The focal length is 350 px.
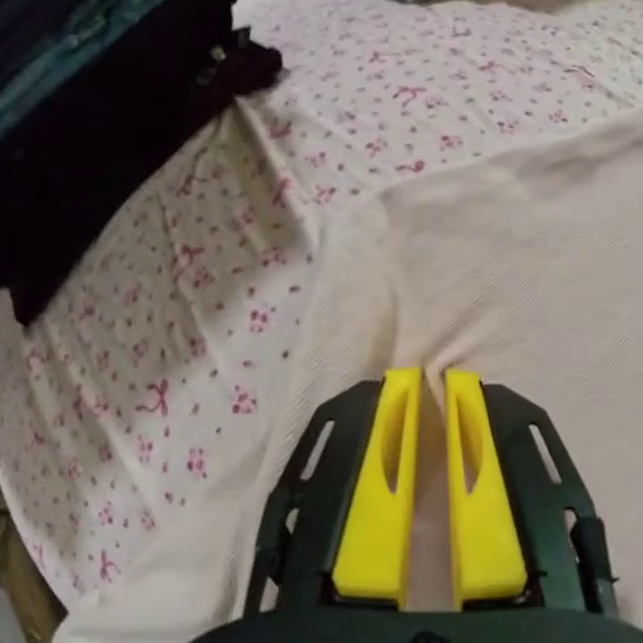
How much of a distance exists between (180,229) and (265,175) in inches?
3.38

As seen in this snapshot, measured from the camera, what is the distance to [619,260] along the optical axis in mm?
170

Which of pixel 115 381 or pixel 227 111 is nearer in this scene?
pixel 115 381

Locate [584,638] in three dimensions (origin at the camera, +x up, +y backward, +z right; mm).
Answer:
(-49, -28, 37)

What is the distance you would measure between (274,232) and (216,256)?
0.163ft

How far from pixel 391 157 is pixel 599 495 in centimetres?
27.3

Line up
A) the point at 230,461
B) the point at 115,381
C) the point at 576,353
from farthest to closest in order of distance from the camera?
the point at 115,381, the point at 230,461, the point at 576,353

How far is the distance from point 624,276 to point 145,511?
1.200 ft

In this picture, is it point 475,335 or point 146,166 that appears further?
point 146,166

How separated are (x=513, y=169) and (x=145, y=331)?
30.6 cm

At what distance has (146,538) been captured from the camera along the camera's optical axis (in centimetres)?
21.6

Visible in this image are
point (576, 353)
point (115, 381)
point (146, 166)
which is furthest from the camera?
point (146, 166)

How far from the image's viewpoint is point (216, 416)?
0.745ft

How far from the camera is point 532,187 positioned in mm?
213

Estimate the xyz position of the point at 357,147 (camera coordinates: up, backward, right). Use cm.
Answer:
(14.3, -27.7, 2.2)

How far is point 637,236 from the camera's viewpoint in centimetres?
17.2

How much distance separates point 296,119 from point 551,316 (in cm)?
28.6

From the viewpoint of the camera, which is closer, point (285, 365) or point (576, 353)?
point (576, 353)

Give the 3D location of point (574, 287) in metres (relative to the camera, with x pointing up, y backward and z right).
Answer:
(0.026, -0.174, 0.149)

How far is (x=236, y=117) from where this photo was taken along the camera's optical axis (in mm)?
350

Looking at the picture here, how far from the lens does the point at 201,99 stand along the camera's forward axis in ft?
1.131

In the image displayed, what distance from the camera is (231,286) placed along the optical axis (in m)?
0.261

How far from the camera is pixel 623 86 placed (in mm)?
232
